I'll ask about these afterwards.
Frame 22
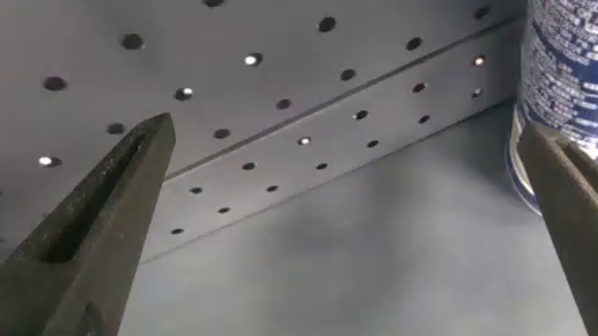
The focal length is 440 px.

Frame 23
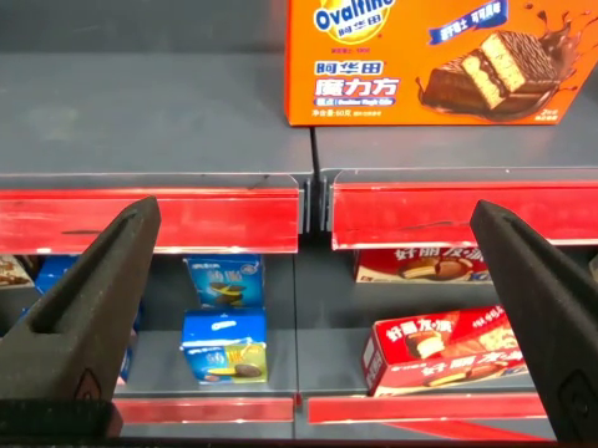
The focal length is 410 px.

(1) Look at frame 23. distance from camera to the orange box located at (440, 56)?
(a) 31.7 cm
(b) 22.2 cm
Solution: (b)
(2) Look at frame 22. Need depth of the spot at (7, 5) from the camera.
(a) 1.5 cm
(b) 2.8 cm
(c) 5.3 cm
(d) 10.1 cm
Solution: (d)
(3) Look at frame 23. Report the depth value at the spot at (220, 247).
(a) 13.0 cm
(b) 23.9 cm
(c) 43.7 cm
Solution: (b)
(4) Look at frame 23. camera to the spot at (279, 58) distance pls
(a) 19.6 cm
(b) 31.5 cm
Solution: (b)
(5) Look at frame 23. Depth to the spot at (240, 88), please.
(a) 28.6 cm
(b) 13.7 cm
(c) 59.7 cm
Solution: (a)
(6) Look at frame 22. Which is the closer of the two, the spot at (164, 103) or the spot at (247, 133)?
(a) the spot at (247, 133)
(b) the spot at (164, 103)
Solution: (b)
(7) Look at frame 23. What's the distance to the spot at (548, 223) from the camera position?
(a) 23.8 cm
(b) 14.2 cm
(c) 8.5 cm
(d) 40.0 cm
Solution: (a)
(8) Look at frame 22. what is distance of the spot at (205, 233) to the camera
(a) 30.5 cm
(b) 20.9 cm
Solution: (b)
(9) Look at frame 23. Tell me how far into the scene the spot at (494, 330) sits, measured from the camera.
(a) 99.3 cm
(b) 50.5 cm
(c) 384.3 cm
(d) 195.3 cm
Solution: (b)
